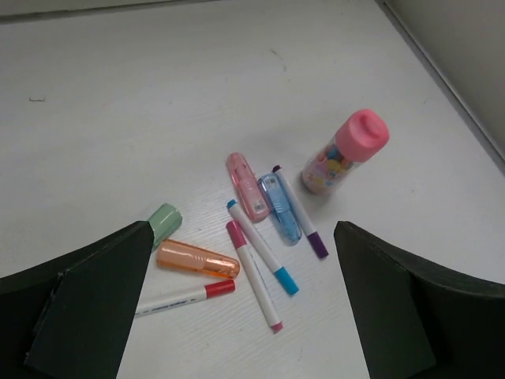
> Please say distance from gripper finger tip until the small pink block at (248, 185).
Something like 20.8 cm.
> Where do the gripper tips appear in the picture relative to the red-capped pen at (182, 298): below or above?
In the picture, the gripper tips are above the red-capped pen at (182, 298).
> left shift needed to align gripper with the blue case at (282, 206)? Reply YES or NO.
NO.
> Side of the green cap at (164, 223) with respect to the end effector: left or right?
The answer is left.
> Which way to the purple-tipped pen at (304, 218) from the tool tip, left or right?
I'm going with right.
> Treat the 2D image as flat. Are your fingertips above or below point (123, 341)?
In the 2D image, the fingertips are above point (123, 341).
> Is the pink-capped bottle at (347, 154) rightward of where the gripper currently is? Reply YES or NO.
YES.
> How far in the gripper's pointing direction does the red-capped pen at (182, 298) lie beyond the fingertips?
2.7 cm along the approach axis.
